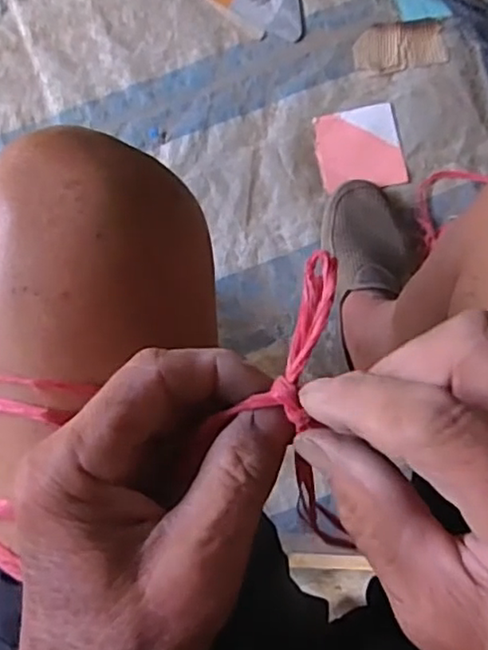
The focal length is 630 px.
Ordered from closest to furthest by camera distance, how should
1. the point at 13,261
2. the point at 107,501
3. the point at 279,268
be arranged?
the point at 107,501, the point at 13,261, the point at 279,268

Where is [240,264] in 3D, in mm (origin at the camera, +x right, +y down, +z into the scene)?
(-6, -77, 796)

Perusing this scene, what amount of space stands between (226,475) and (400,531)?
5.5cm

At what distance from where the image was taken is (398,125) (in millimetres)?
817

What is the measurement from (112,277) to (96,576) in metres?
0.116

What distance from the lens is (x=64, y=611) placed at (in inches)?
7.18

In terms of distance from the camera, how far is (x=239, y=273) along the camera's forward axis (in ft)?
2.600

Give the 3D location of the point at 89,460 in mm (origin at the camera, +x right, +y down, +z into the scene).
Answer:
(-47, 41, 190)

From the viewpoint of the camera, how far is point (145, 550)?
189mm

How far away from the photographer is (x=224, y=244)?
79.9 cm

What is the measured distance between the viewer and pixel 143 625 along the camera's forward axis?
17.9cm

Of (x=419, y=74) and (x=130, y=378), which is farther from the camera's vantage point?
(x=419, y=74)

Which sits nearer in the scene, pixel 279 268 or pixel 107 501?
pixel 107 501

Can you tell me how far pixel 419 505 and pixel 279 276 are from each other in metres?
0.615

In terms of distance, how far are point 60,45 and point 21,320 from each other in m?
0.741

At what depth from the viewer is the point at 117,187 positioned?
10.20 inches

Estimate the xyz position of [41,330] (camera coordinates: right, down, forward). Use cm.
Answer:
(-8.1, 0.2, 24.8)

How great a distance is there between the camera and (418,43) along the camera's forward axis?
0.846 meters

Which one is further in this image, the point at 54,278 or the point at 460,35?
the point at 460,35

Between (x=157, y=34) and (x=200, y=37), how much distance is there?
6.0cm

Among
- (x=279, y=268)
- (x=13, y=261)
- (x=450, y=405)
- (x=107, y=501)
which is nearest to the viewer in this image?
(x=450, y=405)

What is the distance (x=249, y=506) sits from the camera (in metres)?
0.198

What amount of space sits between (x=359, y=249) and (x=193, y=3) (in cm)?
43.2
